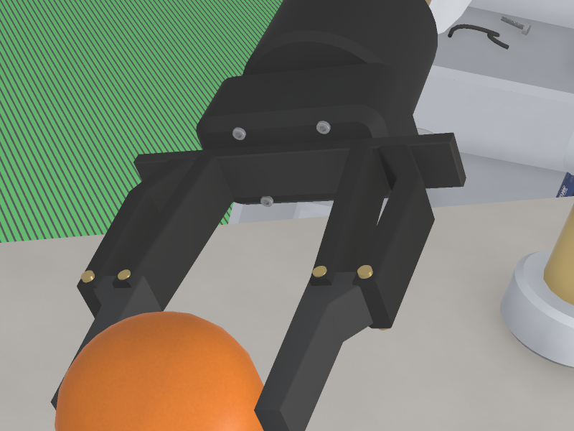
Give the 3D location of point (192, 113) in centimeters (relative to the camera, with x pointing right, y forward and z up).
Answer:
(-21.6, 266.4, 23.3)

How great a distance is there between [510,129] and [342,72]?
1.765 metres

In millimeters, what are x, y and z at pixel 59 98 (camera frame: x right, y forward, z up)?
(-505, 2582, 261)

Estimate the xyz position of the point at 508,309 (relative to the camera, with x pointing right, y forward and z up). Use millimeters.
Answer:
(136, 712, -57)

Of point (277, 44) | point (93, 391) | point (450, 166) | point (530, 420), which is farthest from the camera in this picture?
point (530, 420)

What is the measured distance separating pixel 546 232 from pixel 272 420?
53.3cm

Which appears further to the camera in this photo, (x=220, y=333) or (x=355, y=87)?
(x=355, y=87)

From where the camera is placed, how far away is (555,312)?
68.3 centimetres

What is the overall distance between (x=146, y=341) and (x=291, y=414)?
4.6cm

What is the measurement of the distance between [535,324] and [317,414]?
0.521ft

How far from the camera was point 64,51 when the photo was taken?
2.765 meters

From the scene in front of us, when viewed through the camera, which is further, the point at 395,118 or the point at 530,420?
the point at 530,420

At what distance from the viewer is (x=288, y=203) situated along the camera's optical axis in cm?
183.4

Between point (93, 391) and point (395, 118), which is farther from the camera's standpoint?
point (395, 118)

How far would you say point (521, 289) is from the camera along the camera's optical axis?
2.294ft

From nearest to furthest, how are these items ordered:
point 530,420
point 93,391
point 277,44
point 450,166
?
point 93,391
point 450,166
point 277,44
point 530,420

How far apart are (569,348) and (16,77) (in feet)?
6.925

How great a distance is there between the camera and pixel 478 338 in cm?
70.2

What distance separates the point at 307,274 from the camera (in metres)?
0.714

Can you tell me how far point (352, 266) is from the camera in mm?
378

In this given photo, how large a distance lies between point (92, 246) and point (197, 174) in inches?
10.82

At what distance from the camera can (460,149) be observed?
7.108 feet

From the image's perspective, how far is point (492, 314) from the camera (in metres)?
0.726
